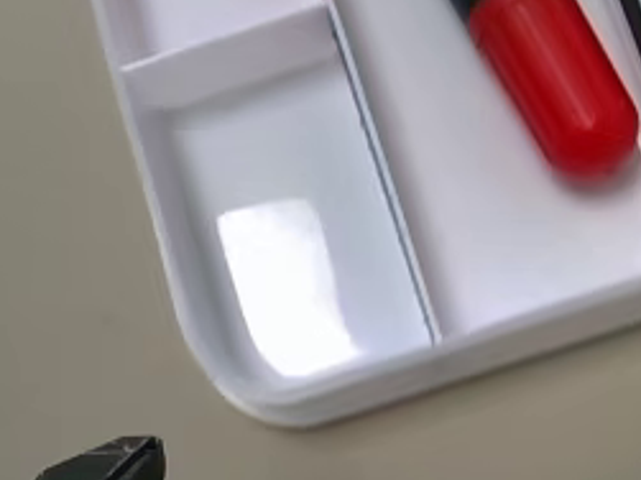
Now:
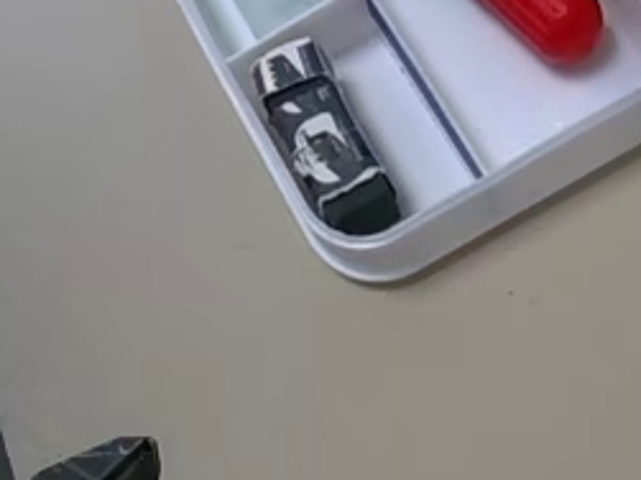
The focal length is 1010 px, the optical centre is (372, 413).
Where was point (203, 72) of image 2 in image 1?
[101, 55]
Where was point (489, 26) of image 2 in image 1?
[488, 100]
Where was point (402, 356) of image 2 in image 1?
out of view
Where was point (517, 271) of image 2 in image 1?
[455, 453]
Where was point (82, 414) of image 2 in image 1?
out of view
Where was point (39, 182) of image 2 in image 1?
out of view
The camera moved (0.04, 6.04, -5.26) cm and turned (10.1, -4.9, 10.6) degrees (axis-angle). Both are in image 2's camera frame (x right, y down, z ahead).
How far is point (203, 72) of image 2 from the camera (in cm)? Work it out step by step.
Match in image 1: (101, 55)
Lens distortion: small
Without the rotation = (101, 55) rotated by (-10.1, 4.9, -10.6) degrees = (159, 294)
Disparity in y = 294 − 72 = 222 px
Pixels from centre = 294 − 413 = -119 px
Depth = (focal length × move down − pixels from centre × move ahead) / disparity = (1010 × 6.04 − (-119) × (-5.26)) / 222 = (6100.4 − 625.94) / 222 = 5474.46 / 222 = 24.7 cm
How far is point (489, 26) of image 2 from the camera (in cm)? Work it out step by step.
Match in image 1: (488, 100)
Lens distortion: small
Without the rotation = (488, 100) rotated by (-10.1, 4.9, -10.6) degrees = (528, 261)
Disparity in y = 261 − 26 = 235 px
Pixels from centre = 261 − 413 = -152 px
Depth = (focal length × move down − pixels from centre × move ahead) / disparity = (1010 × 6.04 − (-152) × (-5.26)) / 235 = (6100.4 − 799.52) / 235 = 5300.88 / 235 = 22.6 cm
